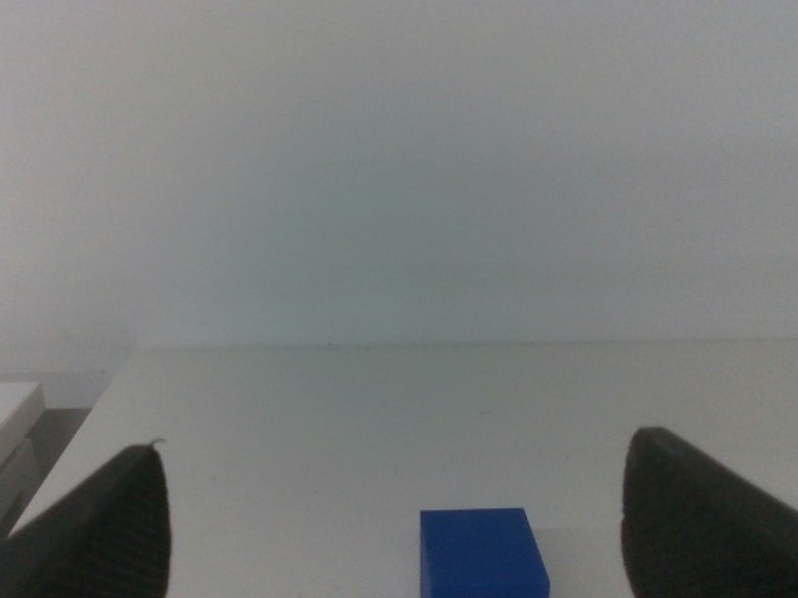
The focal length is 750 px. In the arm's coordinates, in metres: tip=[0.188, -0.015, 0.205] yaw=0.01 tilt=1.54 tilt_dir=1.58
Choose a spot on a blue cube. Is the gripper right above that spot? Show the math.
Blue cube: at (482, 563)
Spot straight below the gripper: below the image
Error right in the image ≈ 0.050 m
Error up in the image ≈ 0.163 m
Image right, in the arm's axes = (cos(yaw), sin(yaw)) = (cos(0.01), sin(0.01)) = (1.000, 0.010)
Image up, in the arm's axes = (-sin(yaw), cos(yaw)) = (-0.010, 1.000)
Move = error right · image right + error up · image up = 0.050 · (1.000, 0.010) + 0.163 · (-0.010, 1.000) = (0.048, 0.164) m
New position = tip + move = (0.188, -0.015) + (0.048, 0.164) = (0.236, 0.149) m
Length of the move = √(0.048² + 0.164²) = 0.171 m
Lined up (within 0.02 m)? 0.171 ≥ 0.02, so no
